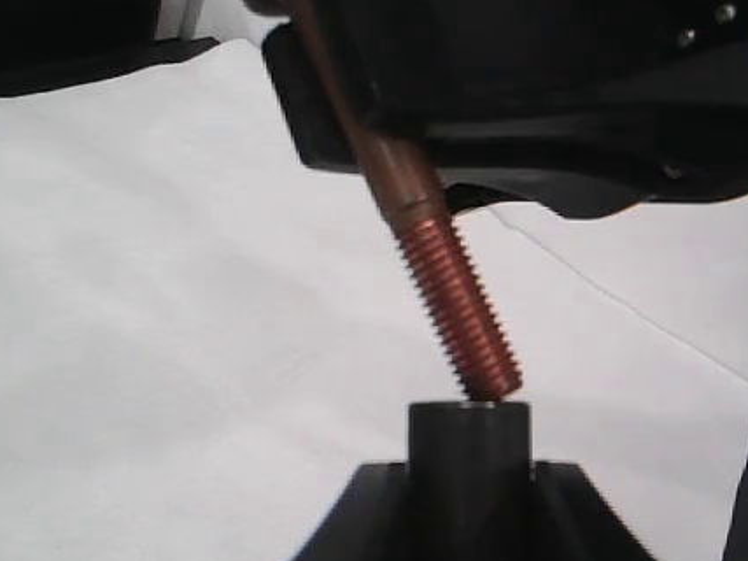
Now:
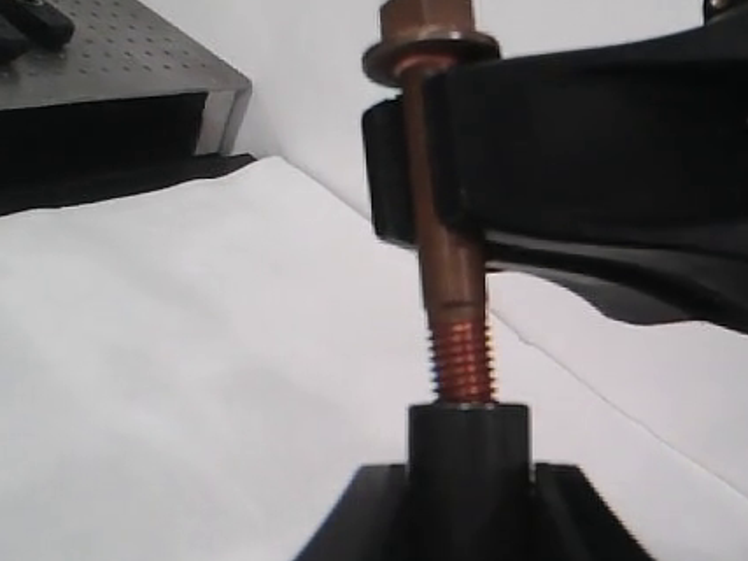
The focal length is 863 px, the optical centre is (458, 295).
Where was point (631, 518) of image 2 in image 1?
[616, 393]
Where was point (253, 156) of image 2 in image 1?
[216, 40]
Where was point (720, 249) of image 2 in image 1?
moved
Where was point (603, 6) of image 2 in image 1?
out of view
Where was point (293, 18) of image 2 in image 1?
out of view
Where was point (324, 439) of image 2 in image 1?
[307, 326]
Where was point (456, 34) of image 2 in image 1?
moved
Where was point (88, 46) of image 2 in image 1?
out of view
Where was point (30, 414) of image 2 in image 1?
[2, 308]
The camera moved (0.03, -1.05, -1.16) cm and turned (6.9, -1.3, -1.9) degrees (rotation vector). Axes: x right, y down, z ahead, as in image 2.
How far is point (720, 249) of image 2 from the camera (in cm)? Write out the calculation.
Same point in image 1: it moved, so can't triangulate
Estimated depth ≈ 13.2 cm
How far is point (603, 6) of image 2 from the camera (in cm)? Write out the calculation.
Same point in image 1: out of view, so can't triangulate
Estimated depth ≈ 68.9 cm
